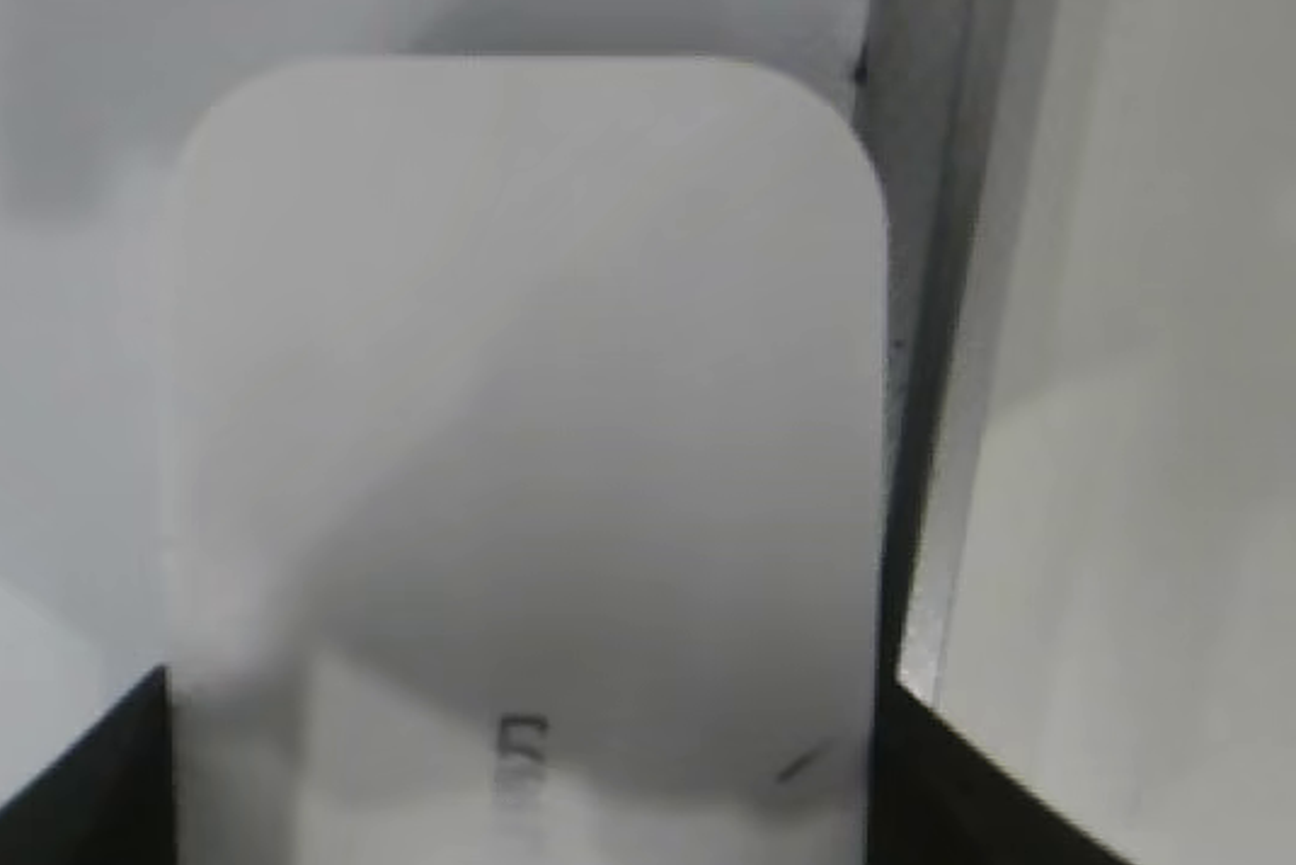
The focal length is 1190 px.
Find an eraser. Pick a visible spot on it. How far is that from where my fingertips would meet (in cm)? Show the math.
Where the fingertips would meet: pixel (514, 738), depth ≈ 12.1 cm
Eraser: pixel (522, 437), depth ≈ 9.5 cm
Ahead = object depth - fingertip depth = 9.5 - 12.1 = -2.6 cm
Right of the fingertips ≈ 0.1 cm
Down from the fingertips ≈ -3.0 cm
Straight-line distance = √(ahead² + right² + down²) = √((-2.6)² + 0.1² + (-3.0)²) = 4.0 cm
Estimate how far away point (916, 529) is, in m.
0.13
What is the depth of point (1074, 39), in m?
0.13
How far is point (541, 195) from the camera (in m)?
0.09
